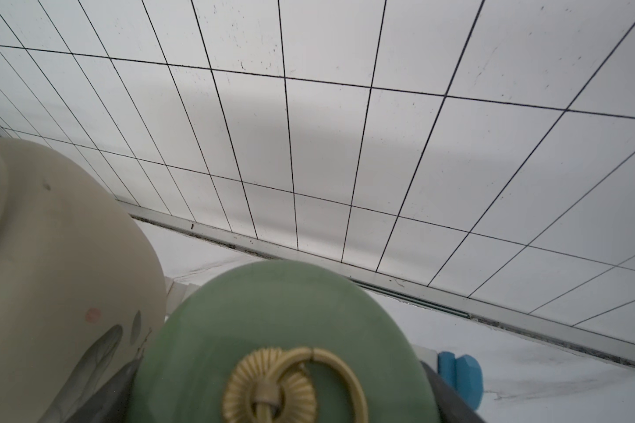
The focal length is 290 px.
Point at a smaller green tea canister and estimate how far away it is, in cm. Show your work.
Pixel: (233, 311)
Edge pixels: (139, 366), (422, 366)
Size in pixels = 422 - 139 = 283 px
Real size: about 7.3 cm
Depth = focal length * real size / size in pixels = 290 * 7.3 / 283 = 7.5 cm
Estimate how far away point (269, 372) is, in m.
0.065
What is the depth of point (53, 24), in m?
0.321
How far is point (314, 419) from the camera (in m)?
0.062
